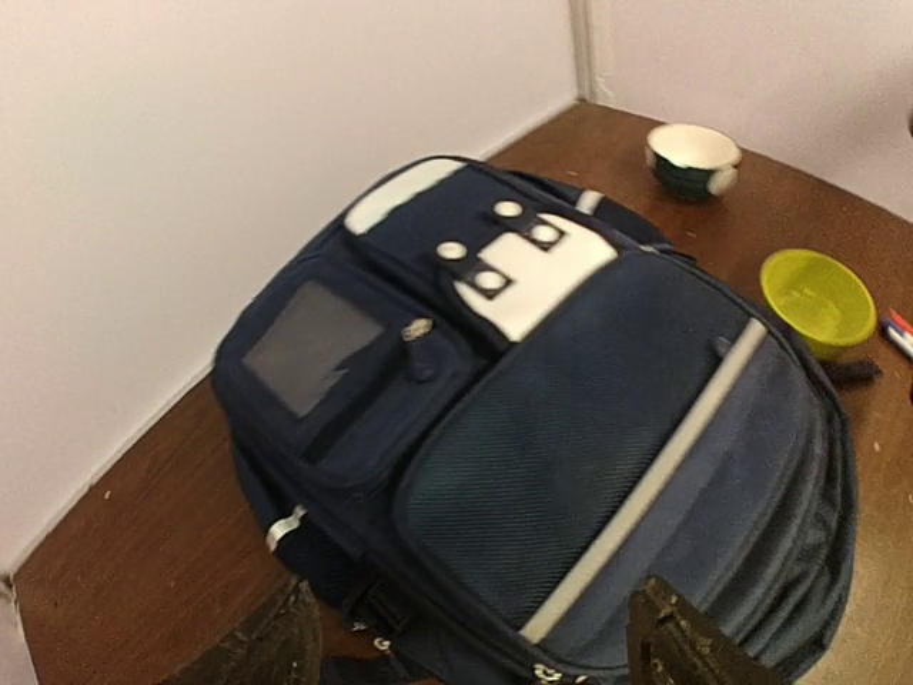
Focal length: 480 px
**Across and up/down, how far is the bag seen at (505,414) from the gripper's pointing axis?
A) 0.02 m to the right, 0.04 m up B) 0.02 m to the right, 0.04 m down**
B)

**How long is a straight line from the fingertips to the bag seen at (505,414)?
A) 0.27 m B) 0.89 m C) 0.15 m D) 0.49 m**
C)

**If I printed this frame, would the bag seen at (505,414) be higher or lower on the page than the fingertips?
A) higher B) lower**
A)

